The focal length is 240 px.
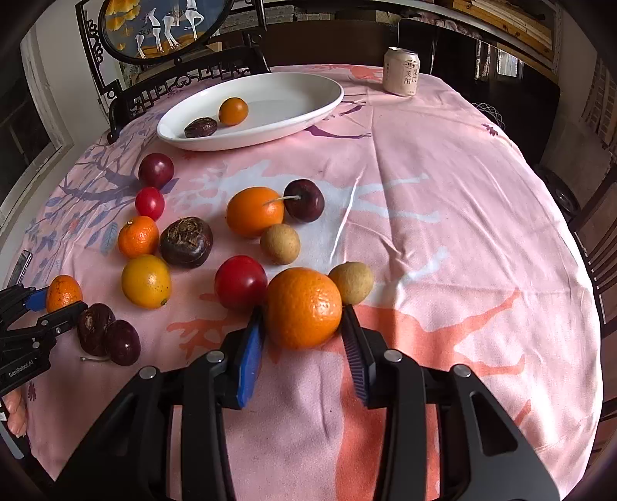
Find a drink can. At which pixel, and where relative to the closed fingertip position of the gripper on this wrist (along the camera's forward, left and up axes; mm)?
(401, 71), offset (164, -163, 343)

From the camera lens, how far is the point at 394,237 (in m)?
0.158

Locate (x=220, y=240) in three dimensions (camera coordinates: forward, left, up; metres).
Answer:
(0.168, 0.063, 0.009)

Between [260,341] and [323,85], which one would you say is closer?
[260,341]

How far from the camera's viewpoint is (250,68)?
0.410 meters

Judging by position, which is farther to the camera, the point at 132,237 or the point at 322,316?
the point at 132,237

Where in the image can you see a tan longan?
(352, 282)

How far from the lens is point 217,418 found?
0.158 feet

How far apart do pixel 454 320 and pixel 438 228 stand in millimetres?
72

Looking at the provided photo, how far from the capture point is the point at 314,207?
156mm

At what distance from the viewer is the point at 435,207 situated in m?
0.171

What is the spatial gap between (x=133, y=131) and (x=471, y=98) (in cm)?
262.9

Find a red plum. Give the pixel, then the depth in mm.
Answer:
(240,282), 120 mm

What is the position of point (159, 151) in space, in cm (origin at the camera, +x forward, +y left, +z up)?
(26.1, 20.1, 13.8)

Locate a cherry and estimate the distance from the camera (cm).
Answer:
(304, 200), 15.5 cm

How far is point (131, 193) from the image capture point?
21.6 centimetres

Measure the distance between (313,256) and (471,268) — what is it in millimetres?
114

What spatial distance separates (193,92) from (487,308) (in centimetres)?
65.6

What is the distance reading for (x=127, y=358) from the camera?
0.106 meters

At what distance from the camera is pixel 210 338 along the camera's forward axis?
12.7 cm

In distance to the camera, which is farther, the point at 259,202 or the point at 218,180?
the point at 218,180
